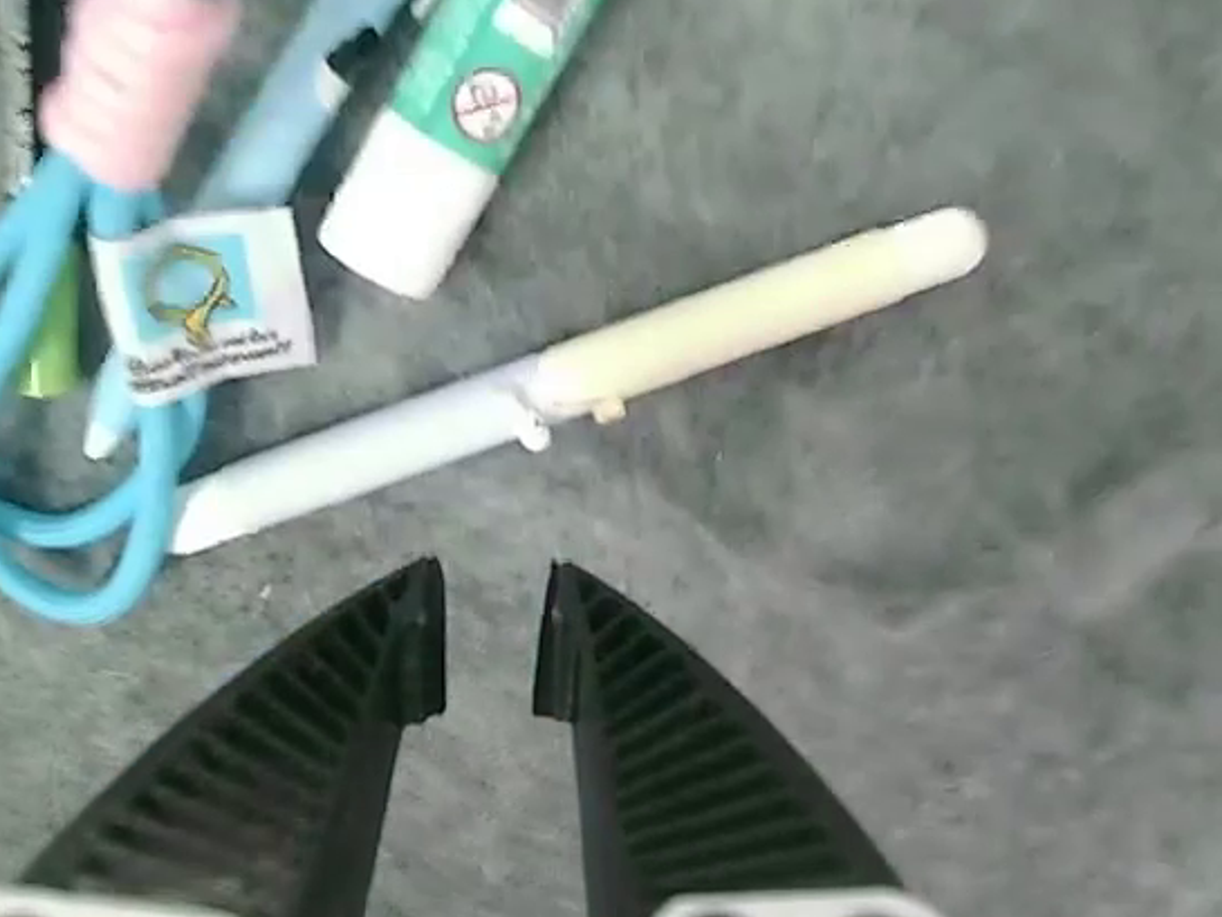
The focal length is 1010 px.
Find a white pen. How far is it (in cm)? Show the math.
Pixel: (579, 380)
Opposite edges: (173, 534), (987, 235)
Size in pixels = sqrt((987 - 173)**2 + (534 - 235)**2) = 867 px
Physical size ~ 14.1 cm
Distance = focal length * physical size / size in pixels = 1010 * 14.1 / 867 = 16.4 cm
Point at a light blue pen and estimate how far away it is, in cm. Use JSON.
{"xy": [353, 30], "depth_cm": 14.6}
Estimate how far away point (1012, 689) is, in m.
0.187
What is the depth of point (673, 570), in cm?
18.0
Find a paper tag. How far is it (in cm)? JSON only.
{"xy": [196, 299], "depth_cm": 14.9}
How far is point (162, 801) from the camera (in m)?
0.088
